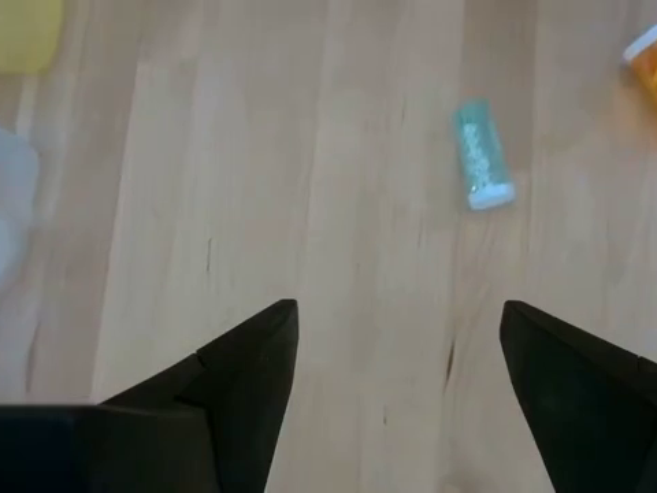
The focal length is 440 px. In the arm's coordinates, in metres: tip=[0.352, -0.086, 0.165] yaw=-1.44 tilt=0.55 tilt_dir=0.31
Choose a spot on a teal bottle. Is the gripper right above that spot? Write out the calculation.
Teal bottle: pixel (481, 158)
Spot straight below the gripper: (405, 334)
Error right in the picture ≈ 0.048 m
Error up in the picture ≈ 0.106 m
Picture right, in the arm's axes = (cos(yaw), sin(yaw)) = (cos(-1.44), sin(-1.44)) = (0.130, -0.991)
Picture up, in the arm's axes = (-sin(yaw), cos(yaw)) = (0.991, 0.130)
Move = error right × picture right + error up × picture up = 0.048 × (0.130, -0.991) + 0.106 × (0.991, 0.130) = (0.111, -0.034) m
Goal = tip + move = (0.352, -0.086) + (0.111, -0.034) = (0.463, -0.120) m
Length of the move = √(0.111² + (-0.034)²) = 0.116 m
Lined up (within 0.02 m)? 0.116 ≥ 0.02, so no
